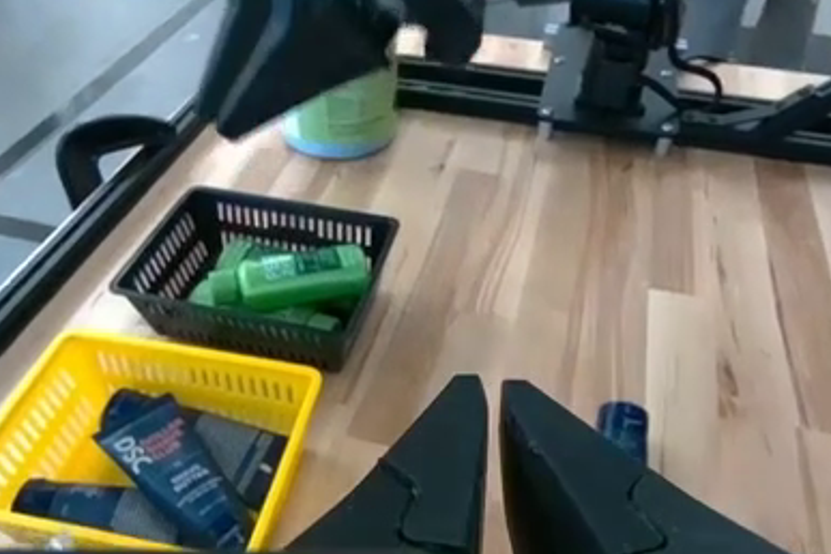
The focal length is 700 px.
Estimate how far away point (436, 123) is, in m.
0.665
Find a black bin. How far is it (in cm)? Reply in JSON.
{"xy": [215, 217], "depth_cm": 50.3}
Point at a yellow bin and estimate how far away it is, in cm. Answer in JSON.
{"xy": [254, 389], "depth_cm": 38.8}
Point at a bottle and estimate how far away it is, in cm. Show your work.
Position in the image: (282, 282)
Edge pixels: (205, 296), (367, 265)
Size in the image = sqrt((367 - 205)**2 + (296 - 265)**2) = 165 px
Physical size ~ 10.3 cm
Distance = focal length * physical size / size in the image = 700 * 10.3 / 165 = 43.7 cm
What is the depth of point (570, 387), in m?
0.439
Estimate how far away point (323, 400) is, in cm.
43.0
